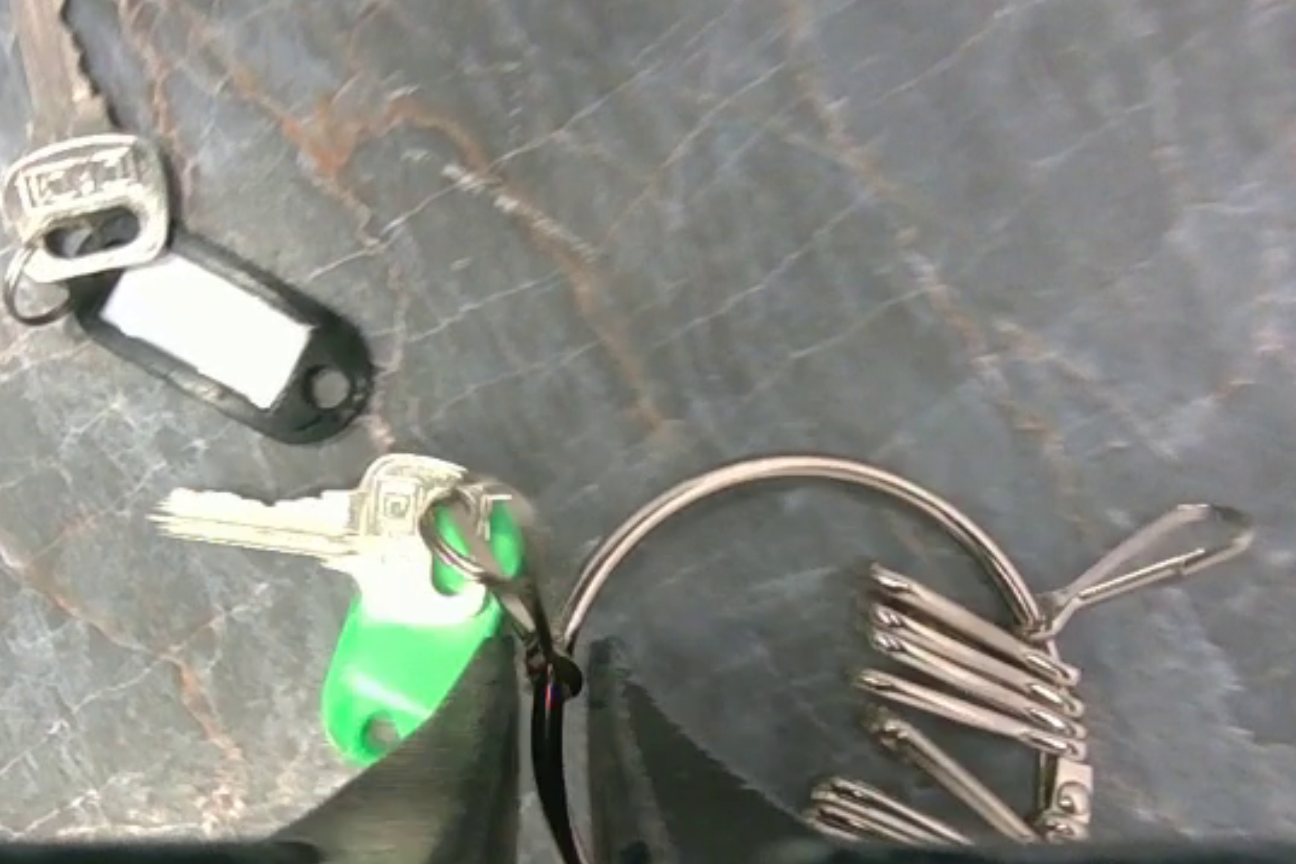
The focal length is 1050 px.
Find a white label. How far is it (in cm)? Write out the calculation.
Location: (174, 307)
Opposite edges: (122, 276), (293, 370)
Apparent size = √((293 − 122)² + (370 − 276)²) = 195 px
Physical size ≈ 3.0 cm
Distance = focal length × physical size ÷ apparent size = 1050 × 3.0 ÷ 195 = 16.2 cm
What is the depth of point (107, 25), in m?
0.16
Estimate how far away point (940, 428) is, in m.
0.16
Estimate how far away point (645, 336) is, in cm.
16.2
